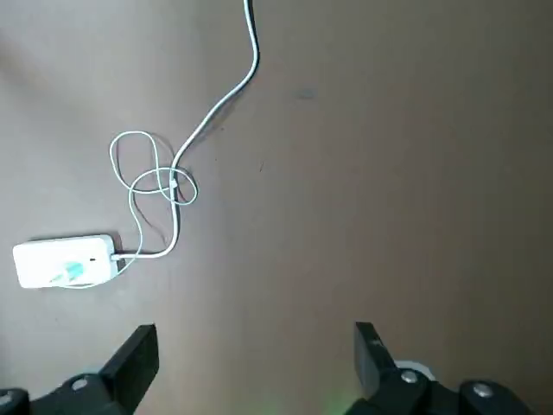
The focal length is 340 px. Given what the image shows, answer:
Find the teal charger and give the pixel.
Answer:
(73, 271)

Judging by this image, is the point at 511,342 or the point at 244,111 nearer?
the point at 244,111

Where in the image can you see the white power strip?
(42, 262)

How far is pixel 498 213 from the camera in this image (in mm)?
625

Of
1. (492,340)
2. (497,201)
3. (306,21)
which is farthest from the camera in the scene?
(492,340)

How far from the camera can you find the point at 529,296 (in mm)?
649

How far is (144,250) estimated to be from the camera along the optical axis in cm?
65.2

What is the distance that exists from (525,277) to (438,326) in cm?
19.1

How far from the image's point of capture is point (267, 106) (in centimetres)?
60.5

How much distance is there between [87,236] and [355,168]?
0.532 meters

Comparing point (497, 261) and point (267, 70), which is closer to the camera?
point (267, 70)

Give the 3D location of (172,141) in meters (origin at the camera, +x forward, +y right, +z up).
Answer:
(0.618, -0.195, 0.125)

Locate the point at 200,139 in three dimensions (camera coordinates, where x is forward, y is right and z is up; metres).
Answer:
(0.617, -0.142, 0.128)

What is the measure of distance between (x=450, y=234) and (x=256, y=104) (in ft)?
1.441

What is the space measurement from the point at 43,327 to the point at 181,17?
665 mm

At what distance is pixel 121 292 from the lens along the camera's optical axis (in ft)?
2.187

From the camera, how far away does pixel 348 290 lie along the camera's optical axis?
65.6cm

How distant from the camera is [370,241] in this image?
2.097 ft

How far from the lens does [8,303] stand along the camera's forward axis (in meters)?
0.675
